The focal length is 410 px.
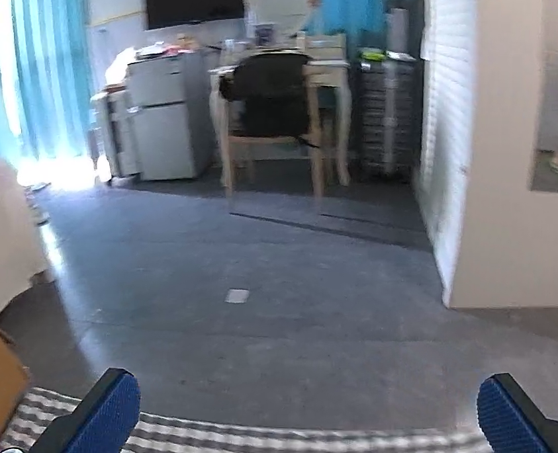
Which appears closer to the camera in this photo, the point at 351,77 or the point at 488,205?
the point at 488,205

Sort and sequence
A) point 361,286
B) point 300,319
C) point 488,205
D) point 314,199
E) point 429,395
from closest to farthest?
point 429,395, point 488,205, point 300,319, point 361,286, point 314,199

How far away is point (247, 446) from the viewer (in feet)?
1.16

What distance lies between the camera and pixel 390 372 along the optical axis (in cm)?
106.0

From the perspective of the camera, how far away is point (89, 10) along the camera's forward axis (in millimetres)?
2563

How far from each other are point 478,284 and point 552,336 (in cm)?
31.9

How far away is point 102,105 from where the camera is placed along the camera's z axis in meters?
2.41

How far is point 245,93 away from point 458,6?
0.93 m

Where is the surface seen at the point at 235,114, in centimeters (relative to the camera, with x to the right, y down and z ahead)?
(-20.6, -53.0, 187.2)

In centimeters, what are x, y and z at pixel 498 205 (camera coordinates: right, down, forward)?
(64.4, -6.9, 108.4)

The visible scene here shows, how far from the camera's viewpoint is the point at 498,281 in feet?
3.94

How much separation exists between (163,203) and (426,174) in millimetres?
1442

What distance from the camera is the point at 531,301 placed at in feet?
3.98

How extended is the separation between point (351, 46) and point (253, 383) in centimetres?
205.4

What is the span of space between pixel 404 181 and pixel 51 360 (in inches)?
79.47

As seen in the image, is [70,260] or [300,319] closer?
[300,319]

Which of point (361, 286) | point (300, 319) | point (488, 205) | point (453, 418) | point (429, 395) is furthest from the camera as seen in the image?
point (361, 286)

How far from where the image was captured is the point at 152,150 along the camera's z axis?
2521 millimetres

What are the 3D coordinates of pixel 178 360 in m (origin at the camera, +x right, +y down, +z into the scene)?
(-0.312, 0.405, 1.176)

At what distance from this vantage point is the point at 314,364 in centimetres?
112.0

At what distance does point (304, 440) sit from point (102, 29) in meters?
3.13

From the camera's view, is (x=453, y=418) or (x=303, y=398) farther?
(x=303, y=398)

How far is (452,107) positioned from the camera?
132.8 centimetres
